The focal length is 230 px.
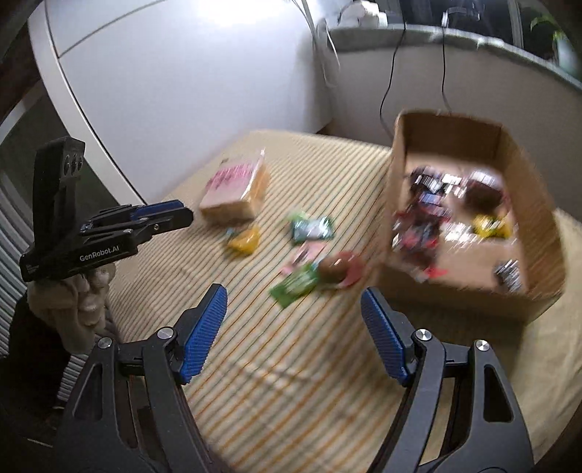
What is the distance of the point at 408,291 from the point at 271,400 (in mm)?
134

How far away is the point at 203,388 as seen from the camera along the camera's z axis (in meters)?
0.16

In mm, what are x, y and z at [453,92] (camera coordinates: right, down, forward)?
(384, -336, 344)

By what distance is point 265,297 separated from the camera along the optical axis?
0.675 feet

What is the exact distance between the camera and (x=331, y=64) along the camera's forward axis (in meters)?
0.52

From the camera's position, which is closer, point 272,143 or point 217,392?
point 217,392

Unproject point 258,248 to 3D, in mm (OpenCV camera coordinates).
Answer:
(-35, 13, 249)

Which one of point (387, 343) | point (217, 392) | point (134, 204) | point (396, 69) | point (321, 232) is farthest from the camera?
point (396, 69)

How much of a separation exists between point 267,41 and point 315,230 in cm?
51.1

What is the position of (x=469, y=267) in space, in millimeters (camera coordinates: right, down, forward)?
(161, 29, 155)

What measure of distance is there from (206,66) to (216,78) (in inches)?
1.53

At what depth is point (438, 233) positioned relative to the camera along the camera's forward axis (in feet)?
0.54

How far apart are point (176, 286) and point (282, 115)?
50.5 centimetres

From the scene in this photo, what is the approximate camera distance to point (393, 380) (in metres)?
0.13

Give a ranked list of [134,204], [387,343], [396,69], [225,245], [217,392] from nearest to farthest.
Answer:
[387,343], [217,392], [225,245], [134,204], [396,69]

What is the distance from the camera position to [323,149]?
1.129 feet

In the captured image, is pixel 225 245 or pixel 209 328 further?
pixel 225 245

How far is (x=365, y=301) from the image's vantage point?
4.20 inches

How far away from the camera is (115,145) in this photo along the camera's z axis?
0.29 m

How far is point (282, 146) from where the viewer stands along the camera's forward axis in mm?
385

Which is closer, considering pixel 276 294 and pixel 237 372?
pixel 237 372

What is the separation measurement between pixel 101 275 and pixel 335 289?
0.22 metres

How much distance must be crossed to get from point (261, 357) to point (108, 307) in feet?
0.86
